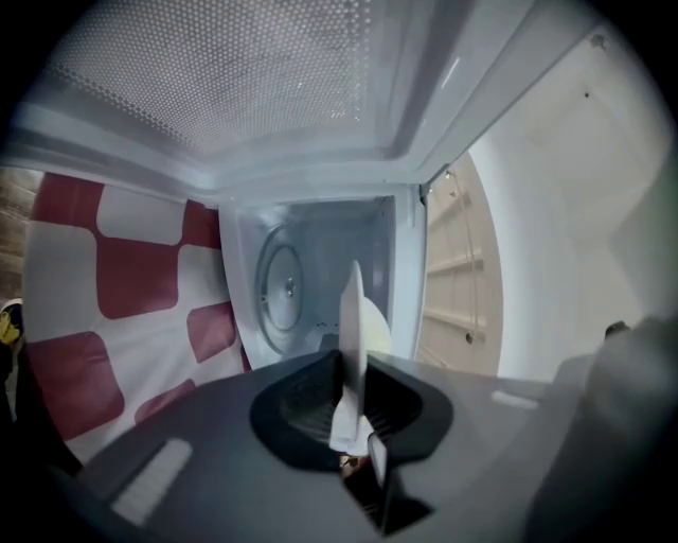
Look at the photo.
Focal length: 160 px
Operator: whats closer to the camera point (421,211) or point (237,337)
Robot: point (421,211)
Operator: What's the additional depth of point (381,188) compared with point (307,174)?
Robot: 2.3 cm
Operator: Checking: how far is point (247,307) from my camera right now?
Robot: 19.3 cm
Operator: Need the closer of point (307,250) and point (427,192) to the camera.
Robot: point (427,192)
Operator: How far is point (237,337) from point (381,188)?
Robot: 28.4 cm
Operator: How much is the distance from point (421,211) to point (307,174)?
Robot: 11.6 cm
